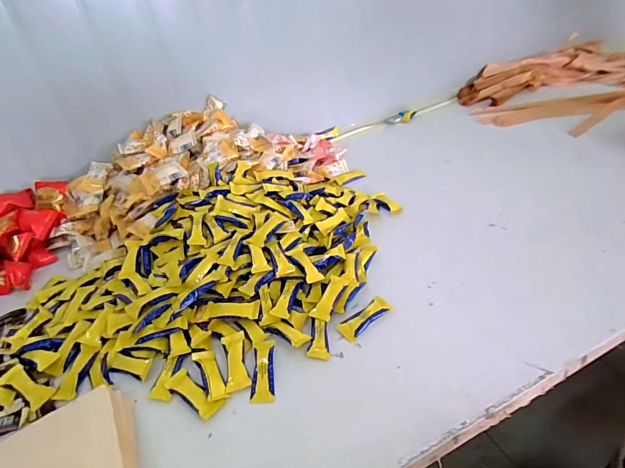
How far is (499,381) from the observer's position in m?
0.36

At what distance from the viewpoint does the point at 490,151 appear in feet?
2.55

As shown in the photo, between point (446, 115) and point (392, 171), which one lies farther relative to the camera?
point (446, 115)

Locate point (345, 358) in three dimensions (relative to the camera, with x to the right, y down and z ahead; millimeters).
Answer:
(35, 135, 405)

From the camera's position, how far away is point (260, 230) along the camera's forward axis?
20.37 inches

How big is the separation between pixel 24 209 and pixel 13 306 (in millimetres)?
176

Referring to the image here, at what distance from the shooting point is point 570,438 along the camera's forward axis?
0.91 metres

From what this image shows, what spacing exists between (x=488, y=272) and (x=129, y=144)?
0.65 metres

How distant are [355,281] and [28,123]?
64.7cm

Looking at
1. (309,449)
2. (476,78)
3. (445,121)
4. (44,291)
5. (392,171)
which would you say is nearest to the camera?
(309,449)

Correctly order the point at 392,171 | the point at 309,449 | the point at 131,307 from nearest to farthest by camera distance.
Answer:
1. the point at 309,449
2. the point at 131,307
3. the point at 392,171

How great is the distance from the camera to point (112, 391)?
0.38 m

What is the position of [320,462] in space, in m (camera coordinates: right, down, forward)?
(0.007, 0.198, 0.324)

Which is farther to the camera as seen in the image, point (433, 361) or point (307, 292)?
point (307, 292)

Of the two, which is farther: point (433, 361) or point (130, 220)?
point (130, 220)

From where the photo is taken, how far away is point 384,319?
0.44 metres

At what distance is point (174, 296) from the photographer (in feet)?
1.50

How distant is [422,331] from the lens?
1.381ft

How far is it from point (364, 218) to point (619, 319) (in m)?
0.34

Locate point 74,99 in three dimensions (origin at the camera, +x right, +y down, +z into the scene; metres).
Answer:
(-0.437, -0.248, 0.686)

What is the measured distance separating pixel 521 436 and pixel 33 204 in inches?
47.75

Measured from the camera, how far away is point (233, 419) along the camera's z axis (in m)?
0.36

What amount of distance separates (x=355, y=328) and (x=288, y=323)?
0.08 meters
